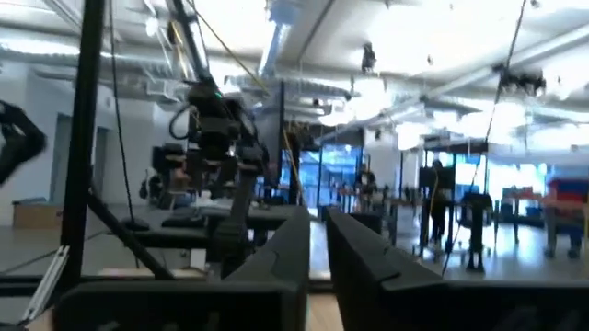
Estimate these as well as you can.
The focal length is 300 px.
> depth of pixel (376, 265)
Use metres.
Its depth is about 0.07m.
> Please report the distance between the lens and pixel (257, 17). Use metres.
3.51m.
> Camera-to-pixel (534, 120) range? Use metres.
4.90m, roughly.
> Can you tell how far pixel (404, 18) is from the camera? Use metres.
3.51m.
> Estimate the distance that separates pixel (376, 265) and pixel (365, 192). Use metres.
About 5.50m.
> Which is the more faraway one, pixel (161, 80) or pixel (365, 192)?
Pixel (365, 192), I'd say.
